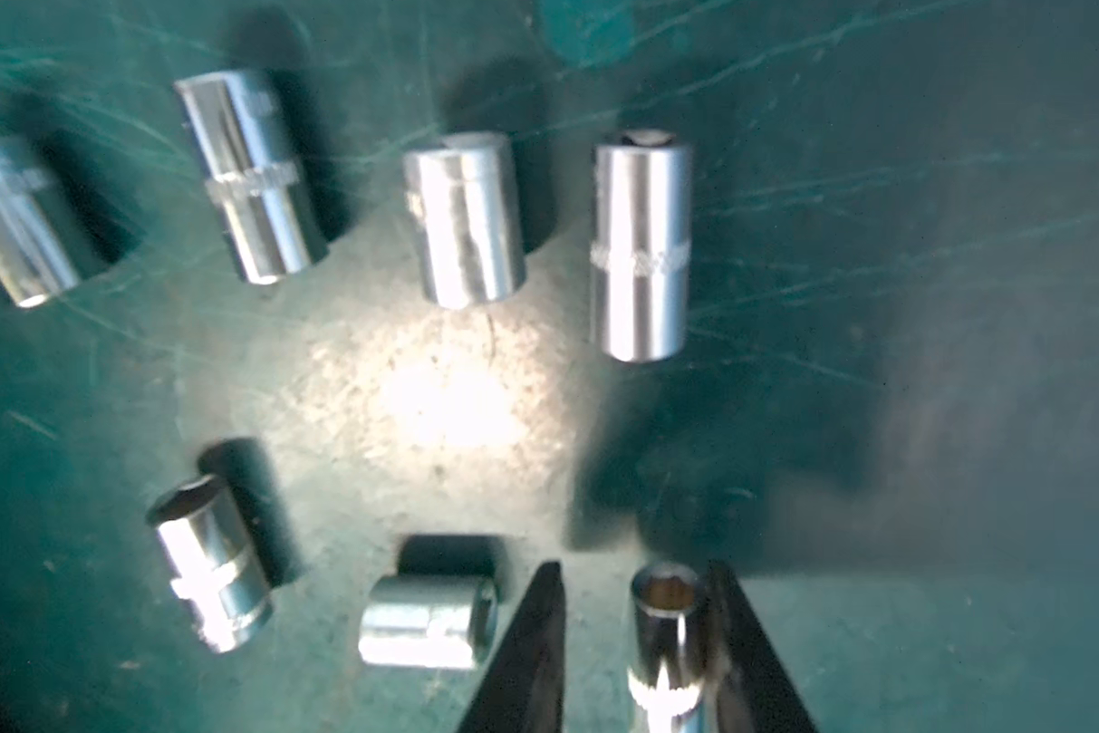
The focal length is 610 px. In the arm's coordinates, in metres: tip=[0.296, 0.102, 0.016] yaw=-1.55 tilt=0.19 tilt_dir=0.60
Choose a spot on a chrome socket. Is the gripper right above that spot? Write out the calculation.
Chrome socket: pixel (668, 679)
Going straight down, the gripper lands at: (619, 623)
Offset right in the picture ≈ 0.008 m
Offset up in the picture ≈ 0.000 m
Picture right, in the arm's axes = (cos(yaw), sin(yaw)) = (cos(-1.55), sin(-1.55)) = (0.021, -1.000)
Picture up, in the arm's axes = (-sin(yaw), cos(yaw)) = (1.000, 0.021)
Move = offset right * picture right + offset up * picture up = 0.008 * (0.021, -1.000) + 0.000 * (1.000, 0.021) = (0.000, -0.008) m
Target = tip + move = (0.296, 0.102) + (0.000, -0.008) = (0.296, 0.094) m
Distance to move = sqrt(0.000^2 + (-0.008)^2) = 0.008 m
Lined up (within 0.02 m)? 0.008 < 0.02, so yes
